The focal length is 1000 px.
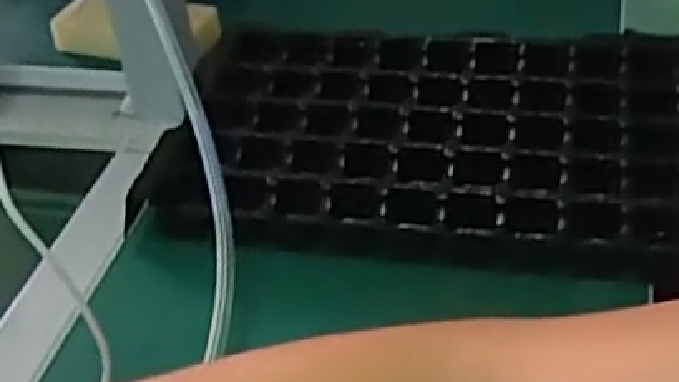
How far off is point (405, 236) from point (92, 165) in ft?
0.931

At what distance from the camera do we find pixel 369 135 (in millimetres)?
607

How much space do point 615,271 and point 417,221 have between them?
0.353 ft

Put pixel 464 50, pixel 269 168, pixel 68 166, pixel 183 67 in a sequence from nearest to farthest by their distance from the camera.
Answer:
pixel 183 67 → pixel 269 168 → pixel 464 50 → pixel 68 166

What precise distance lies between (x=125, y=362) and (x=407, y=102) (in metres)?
0.232

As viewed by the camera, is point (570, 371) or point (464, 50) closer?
point (570, 371)

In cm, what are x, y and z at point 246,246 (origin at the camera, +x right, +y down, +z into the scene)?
(-5.2, 3.1, 56.2)

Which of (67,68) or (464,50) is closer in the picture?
(464,50)

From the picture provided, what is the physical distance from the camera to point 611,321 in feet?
1.090

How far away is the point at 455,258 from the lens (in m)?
0.549

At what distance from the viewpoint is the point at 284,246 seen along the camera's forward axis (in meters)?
0.560

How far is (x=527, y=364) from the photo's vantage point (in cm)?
32.5

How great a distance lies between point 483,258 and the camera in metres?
0.545

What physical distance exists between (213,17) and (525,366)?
0.492m

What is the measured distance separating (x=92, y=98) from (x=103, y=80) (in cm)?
1.8

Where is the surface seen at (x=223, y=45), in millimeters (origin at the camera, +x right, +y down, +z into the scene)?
(-79, -98, 675)

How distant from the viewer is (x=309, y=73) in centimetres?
66.5

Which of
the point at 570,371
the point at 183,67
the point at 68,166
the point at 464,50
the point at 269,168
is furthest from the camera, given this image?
the point at 68,166

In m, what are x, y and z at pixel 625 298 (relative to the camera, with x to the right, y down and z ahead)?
(0.150, 0.056, 0.535)

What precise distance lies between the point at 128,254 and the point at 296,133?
128 millimetres

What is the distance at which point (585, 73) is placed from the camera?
632 millimetres

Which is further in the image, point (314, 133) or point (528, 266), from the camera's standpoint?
point (314, 133)

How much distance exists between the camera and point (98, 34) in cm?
72.8
